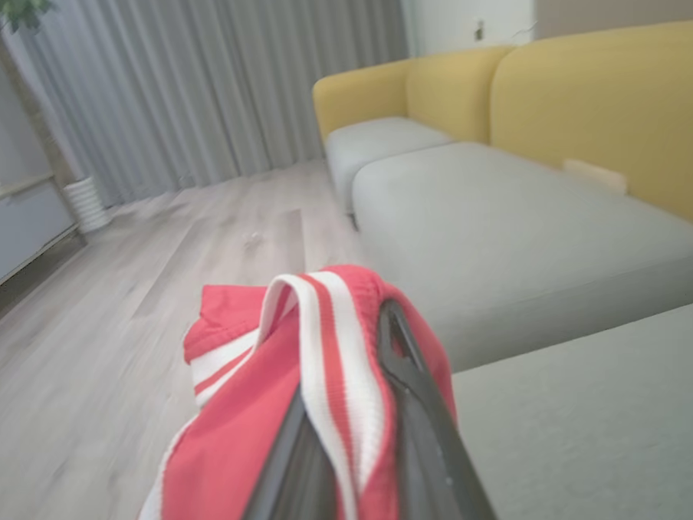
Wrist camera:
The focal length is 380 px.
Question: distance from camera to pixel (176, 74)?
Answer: 10.6 feet

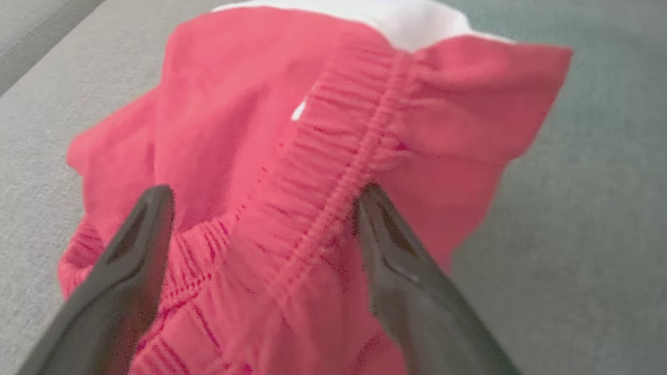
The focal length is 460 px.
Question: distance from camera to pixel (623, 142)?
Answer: 0.7 feet

